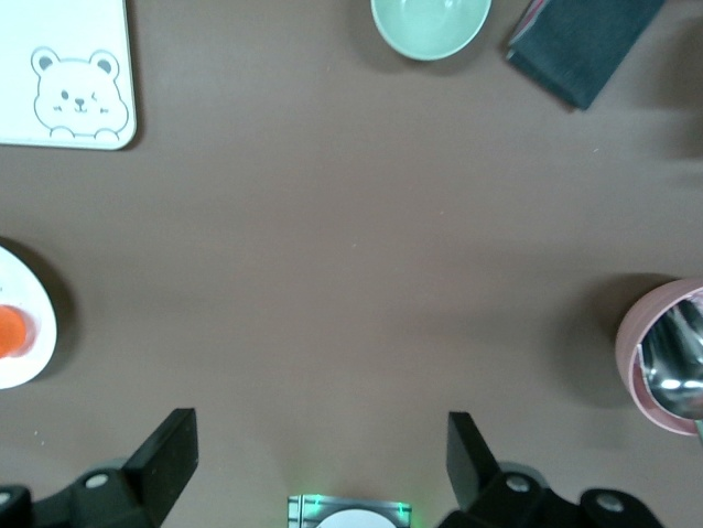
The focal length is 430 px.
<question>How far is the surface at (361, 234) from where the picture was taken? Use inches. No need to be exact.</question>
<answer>22 in.</answer>
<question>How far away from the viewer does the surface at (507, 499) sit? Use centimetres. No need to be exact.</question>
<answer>10 cm.</answer>
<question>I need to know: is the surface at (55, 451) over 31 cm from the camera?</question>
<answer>Yes.</answer>
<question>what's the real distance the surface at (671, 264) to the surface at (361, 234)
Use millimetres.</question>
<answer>402 mm.</answer>
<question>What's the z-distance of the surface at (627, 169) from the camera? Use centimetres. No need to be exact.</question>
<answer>51 cm.</answer>
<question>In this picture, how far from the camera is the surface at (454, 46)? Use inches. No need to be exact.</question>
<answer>18 in.</answer>
